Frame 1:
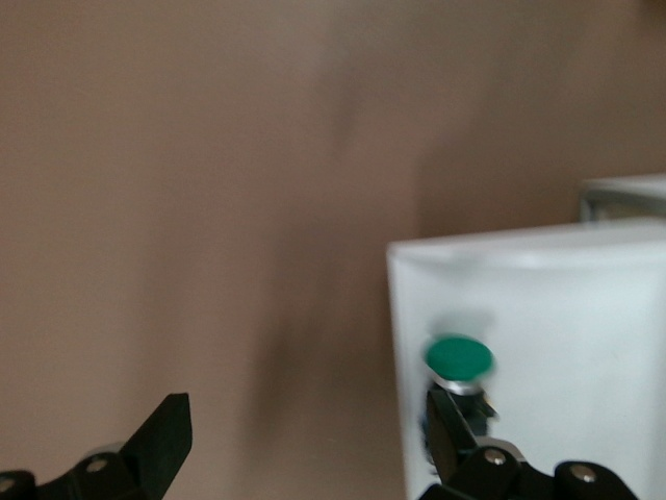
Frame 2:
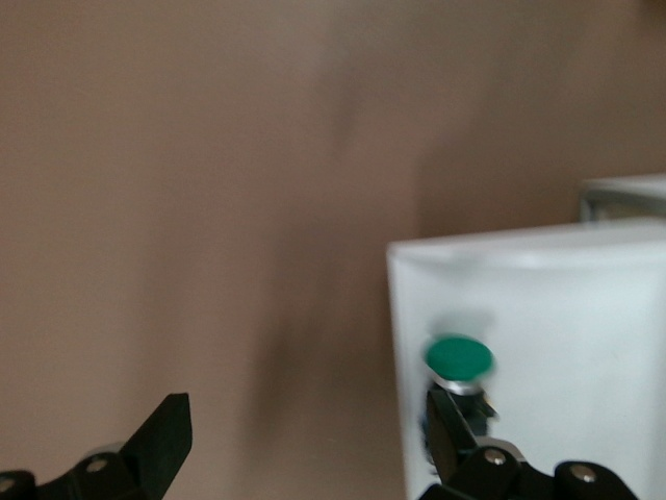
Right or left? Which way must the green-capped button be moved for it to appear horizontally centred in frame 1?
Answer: left
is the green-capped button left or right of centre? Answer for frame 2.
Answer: right
